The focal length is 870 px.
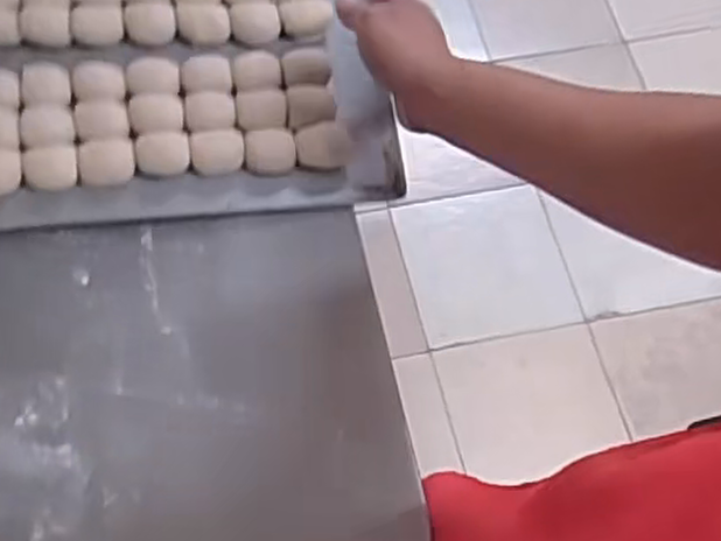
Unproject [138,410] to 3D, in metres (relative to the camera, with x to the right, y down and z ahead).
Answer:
(-0.170, 0.107, 0.647)

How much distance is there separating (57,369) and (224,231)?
0.576 ft

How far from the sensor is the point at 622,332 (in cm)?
157.5

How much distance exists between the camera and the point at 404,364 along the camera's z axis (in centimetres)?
154.1

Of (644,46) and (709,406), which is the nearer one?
(709,406)

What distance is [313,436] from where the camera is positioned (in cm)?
64.8

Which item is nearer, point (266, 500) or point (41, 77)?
point (266, 500)

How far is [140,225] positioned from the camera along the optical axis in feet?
2.327

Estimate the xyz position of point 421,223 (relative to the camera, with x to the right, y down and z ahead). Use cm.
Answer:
(11.3, -8.9, 166.5)

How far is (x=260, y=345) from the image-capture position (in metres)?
0.685

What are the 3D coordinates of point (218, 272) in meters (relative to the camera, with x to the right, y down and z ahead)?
(-0.117, 0.001, 0.709)

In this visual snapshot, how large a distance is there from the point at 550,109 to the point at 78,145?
0.390 metres

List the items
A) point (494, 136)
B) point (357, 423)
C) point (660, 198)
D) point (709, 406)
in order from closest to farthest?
point (660, 198)
point (494, 136)
point (357, 423)
point (709, 406)

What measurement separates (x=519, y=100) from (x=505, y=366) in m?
1.020

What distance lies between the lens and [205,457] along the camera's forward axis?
633 mm

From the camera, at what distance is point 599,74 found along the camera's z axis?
1.949 meters

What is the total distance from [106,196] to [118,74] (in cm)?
11.5

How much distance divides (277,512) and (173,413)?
0.110m

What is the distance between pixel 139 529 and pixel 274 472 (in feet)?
0.344

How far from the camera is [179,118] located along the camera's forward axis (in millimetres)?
740

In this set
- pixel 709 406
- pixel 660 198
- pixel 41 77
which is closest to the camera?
pixel 660 198

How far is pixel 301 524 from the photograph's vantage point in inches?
24.12
